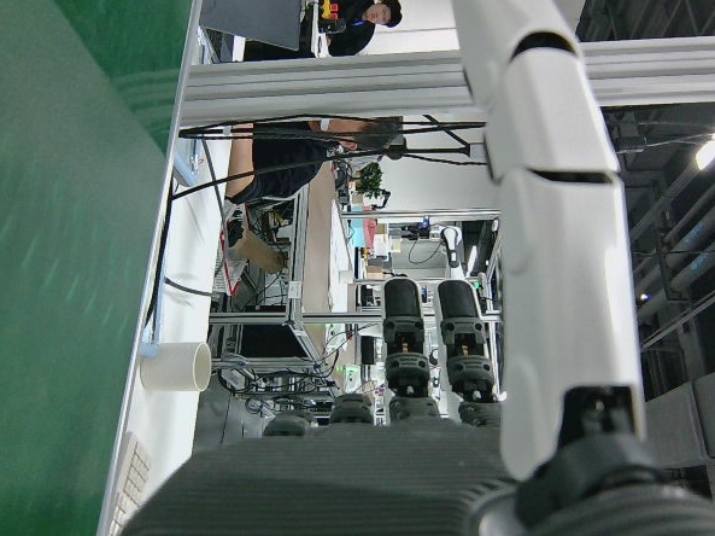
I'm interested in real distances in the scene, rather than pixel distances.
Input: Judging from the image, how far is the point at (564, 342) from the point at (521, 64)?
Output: Approximately 46 mm.
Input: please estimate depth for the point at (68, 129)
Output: 265 mm from the camera.
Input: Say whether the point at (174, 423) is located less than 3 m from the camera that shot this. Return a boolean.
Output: True
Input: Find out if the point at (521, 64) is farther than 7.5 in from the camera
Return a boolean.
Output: False
